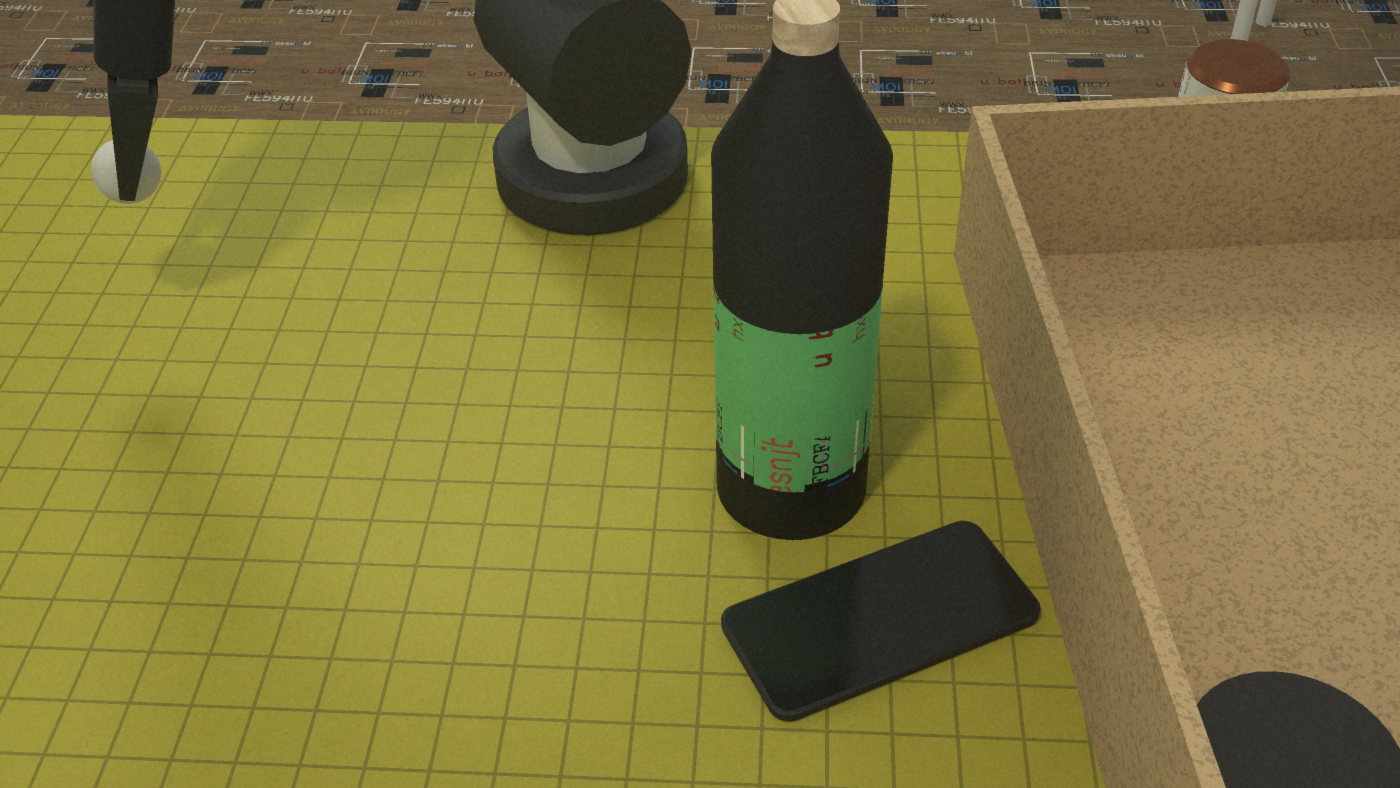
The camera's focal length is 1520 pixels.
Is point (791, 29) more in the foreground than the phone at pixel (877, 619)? yes
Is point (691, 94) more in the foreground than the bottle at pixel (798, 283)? no
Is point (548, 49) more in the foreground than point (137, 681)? no
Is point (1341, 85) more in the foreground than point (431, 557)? no
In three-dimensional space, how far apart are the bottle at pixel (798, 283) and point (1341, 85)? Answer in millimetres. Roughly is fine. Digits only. 2368
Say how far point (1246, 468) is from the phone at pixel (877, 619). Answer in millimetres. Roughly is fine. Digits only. 253
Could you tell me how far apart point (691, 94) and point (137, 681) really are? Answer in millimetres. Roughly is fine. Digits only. 2118
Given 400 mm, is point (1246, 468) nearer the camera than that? no
